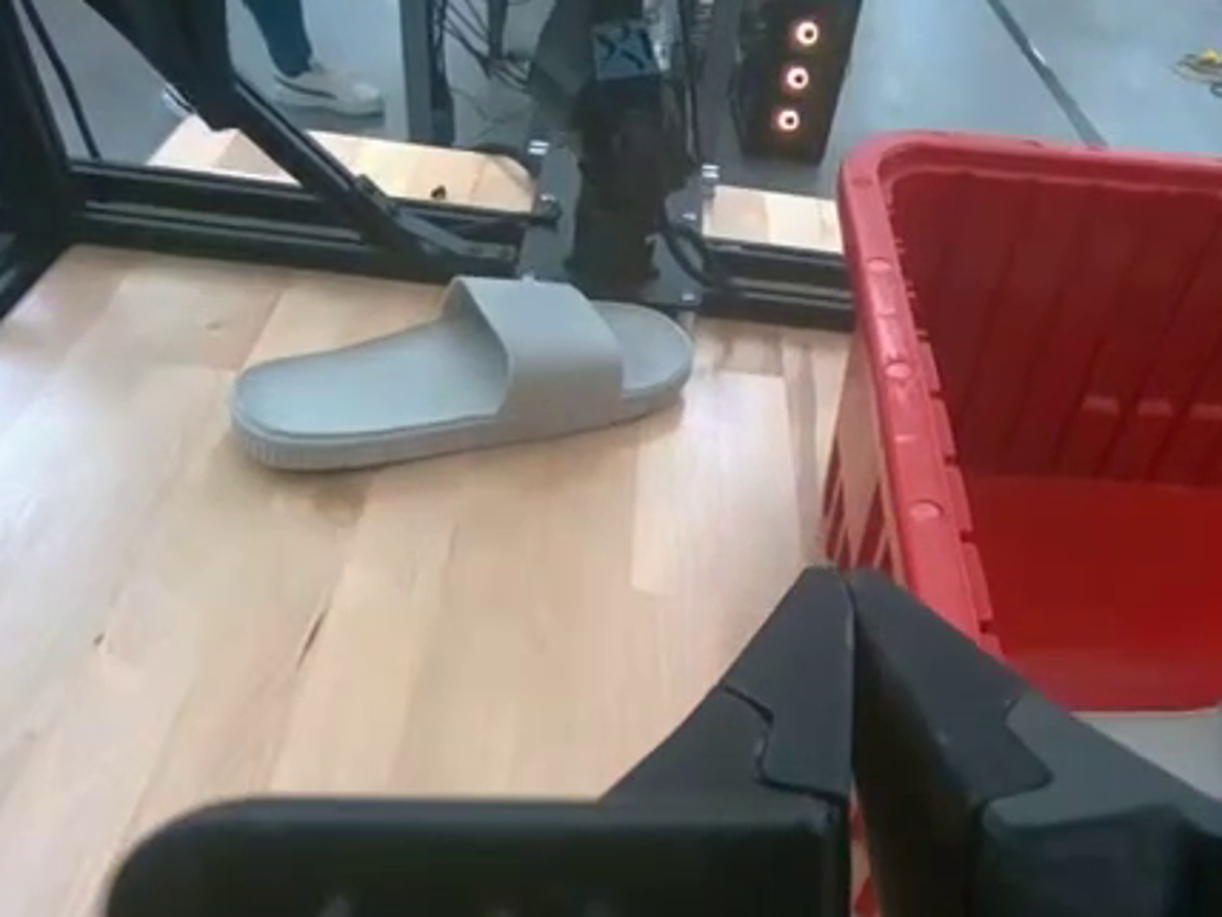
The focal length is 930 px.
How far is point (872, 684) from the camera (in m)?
0.086
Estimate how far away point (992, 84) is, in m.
3.332
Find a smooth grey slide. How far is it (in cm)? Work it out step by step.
Location: (541, 364)
Edges: (231, 401), (680, 330)
Span in the image = sqrt((680 - 231)^2 + (401 - 330)^2) = 455 px
Real span ≈ 25.9 cm
Depth = focal length * real span / span in the image = 930 * 25.9 / 455 = 52.9 cm
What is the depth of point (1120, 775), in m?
0.061
